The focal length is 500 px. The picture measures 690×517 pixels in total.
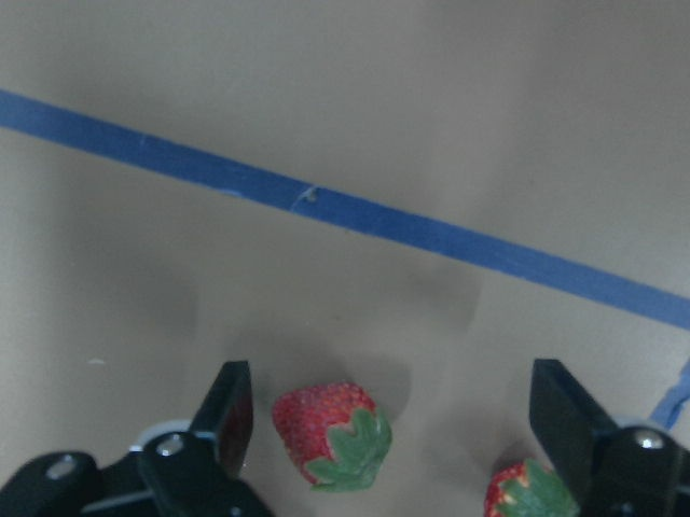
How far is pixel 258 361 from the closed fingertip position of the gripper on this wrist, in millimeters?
42

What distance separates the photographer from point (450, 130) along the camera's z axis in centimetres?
13.4

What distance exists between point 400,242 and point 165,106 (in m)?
0.07

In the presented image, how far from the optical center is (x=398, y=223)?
144 millimetres

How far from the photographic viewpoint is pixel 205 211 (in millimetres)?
142

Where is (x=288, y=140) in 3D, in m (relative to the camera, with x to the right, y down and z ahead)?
(-0.017, -0.031, 0.135)

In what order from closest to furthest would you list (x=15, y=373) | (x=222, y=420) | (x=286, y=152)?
1. (x=222, y=420)
2. (x=286, y=152)
3. (x=15, y=373)

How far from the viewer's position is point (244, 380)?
0.14 meters

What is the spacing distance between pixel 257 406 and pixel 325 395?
0.03 meters

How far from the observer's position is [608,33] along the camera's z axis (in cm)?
12.6

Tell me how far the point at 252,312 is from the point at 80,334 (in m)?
0.06

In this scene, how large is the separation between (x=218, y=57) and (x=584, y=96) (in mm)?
95

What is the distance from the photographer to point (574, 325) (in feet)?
0.52

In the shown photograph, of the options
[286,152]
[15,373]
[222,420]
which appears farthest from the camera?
[15,373]

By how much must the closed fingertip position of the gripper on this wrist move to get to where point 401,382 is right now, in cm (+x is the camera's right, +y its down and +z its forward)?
(0.4, 0.3, 0.6)

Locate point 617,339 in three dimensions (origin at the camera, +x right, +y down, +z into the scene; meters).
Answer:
(0.084, 0.026, 0.159)

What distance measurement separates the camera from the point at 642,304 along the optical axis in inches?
6.09

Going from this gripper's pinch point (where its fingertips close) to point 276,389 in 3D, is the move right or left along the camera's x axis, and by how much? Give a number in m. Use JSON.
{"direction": "left", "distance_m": 0.037}

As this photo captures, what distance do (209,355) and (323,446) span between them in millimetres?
48

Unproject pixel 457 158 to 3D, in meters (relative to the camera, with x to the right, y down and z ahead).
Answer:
(0.028, -0.027, 0.137)

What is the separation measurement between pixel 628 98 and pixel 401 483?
0.14 m

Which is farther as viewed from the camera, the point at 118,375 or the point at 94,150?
the point at 118,375

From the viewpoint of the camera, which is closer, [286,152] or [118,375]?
[286,152]

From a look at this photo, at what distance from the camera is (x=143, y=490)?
92mm

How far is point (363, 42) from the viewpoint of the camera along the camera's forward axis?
12.6 centimetres

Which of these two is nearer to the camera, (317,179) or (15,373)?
(317,179)

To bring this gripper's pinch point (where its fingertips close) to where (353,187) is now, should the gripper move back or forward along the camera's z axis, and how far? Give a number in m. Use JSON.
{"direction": "back", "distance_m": 0.020}
